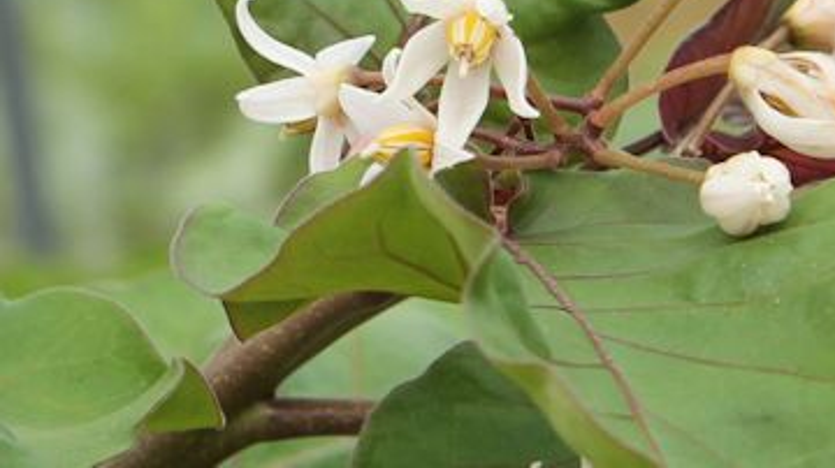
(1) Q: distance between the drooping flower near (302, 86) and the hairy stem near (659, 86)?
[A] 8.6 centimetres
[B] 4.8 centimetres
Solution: [B]
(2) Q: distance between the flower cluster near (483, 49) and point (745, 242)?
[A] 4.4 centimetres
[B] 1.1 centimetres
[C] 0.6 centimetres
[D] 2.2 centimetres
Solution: [A]
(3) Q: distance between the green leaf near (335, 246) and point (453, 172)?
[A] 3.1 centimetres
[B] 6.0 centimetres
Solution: [A]
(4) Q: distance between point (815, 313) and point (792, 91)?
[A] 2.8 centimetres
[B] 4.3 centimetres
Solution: [B]
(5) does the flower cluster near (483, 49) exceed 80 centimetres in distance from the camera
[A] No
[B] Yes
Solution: [A]
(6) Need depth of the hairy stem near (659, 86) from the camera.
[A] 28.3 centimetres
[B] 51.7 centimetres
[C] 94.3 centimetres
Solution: [B]
